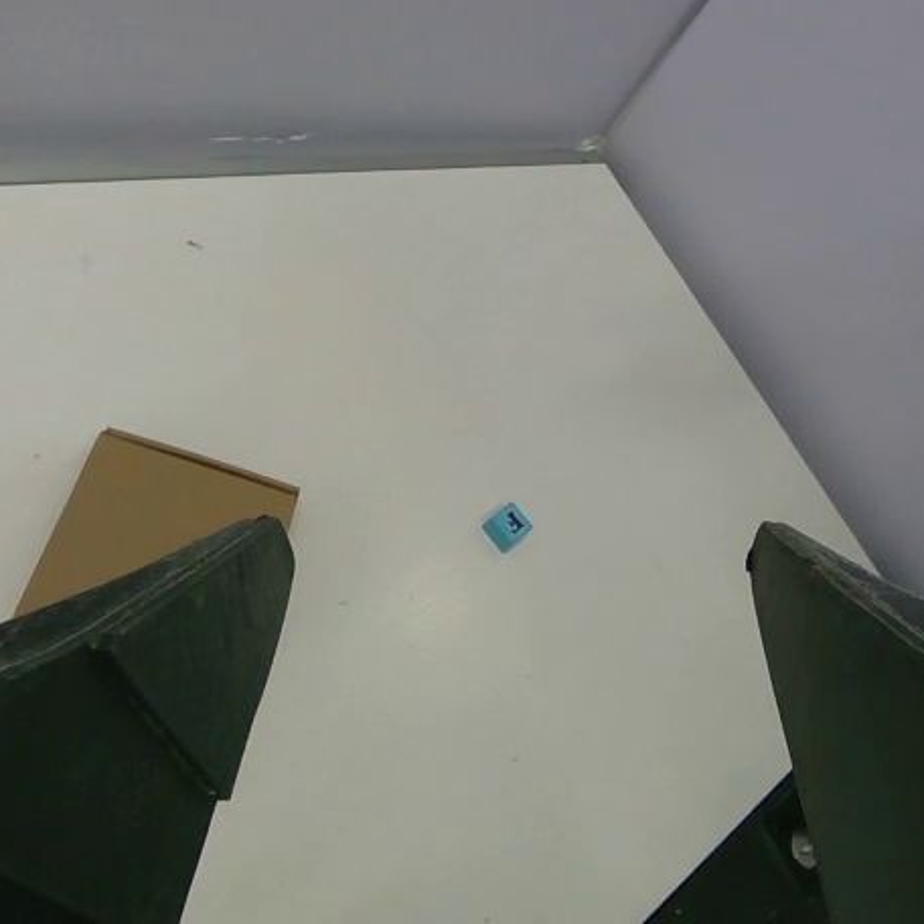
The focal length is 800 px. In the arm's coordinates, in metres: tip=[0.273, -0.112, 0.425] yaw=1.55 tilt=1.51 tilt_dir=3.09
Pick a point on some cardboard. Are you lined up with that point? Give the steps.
Cardboard: pixel (148, 497)
Spot straight below the gripper: (169, 835)
Gap right in the picture ≈ -0.068 m
Gap up in the picture ≈ 0.188 m
Picture right, in the arm's axes = (cos(yaw), sin(yaw)) = (cos(1.55), sin(1.55)) = (0.021, 1.000)
Picture up, in the arm's axes = (-sin(yaw), cos(yaw)) = (-1.000, 0.021)
Move = gap right × picture right + gap up × picture up = -0.068 × (0.021, 1.000) + 0.188 × (-1.000, 0.021) = (-0.189, -0.064) m
Goal = tip + move = (0.273, -0.112) + (-0.189, -0.064) = (0.084, -0.176) m
Length of the move = √((-0.189)² + (-0.064)²) = 0.200 m
Lined up (within 0.02 m)? 0.200 ≥ 0.02, so no
